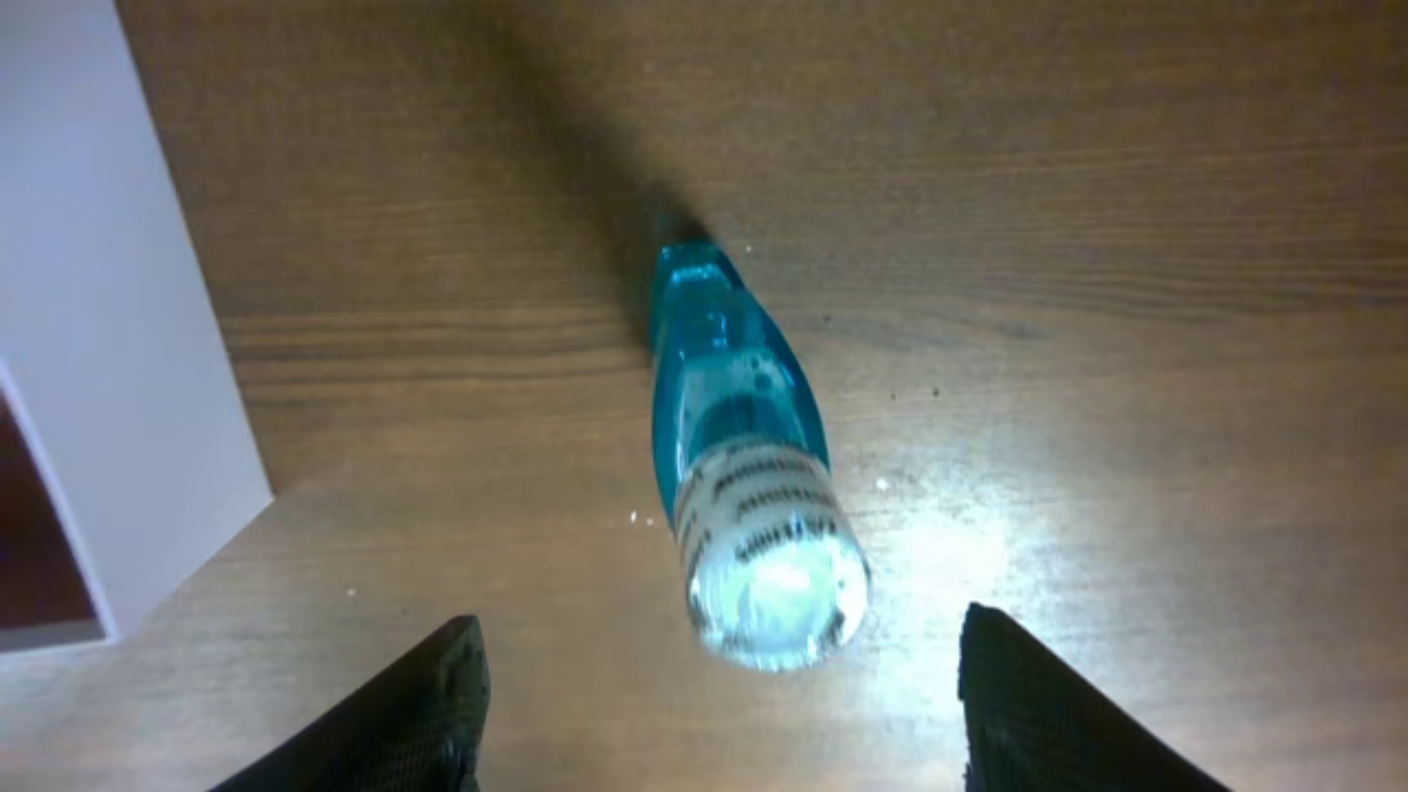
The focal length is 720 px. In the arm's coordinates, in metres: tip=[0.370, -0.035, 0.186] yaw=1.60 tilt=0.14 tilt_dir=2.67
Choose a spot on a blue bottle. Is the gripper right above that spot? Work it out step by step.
Blue bottle: at (760, 526)
Where the gripper would land: (686, 557)
Offset right in the picture ≈ 0.011 m
Offset up in the picture ≈ 0.008 m
Picture right, in the arm's axes = (cos(yaw), sin(yaw)) = (cos(1.60), sin(1.60)) = (-0.029, 1.000)
Picture up, in the arm's axes = (-sin(yaw), cos(yaw)) = (-1.000, -0.029)
Move = offset right × picture right + offset up × picture up = 0.011 × (-0.029, 1.000) + 0.008 × (-1.000, -0.029) = (-0.008, 0.011) m
Target = tip + move = (0.370, -0.035) + (-0.008, 0.011) = (0.362, -0.024) m
Distance to move = √((-0.008)² + 0.011²) = 0.014 m
Lined up (within 0.02 m)? 0.014 < 0.02, so yes
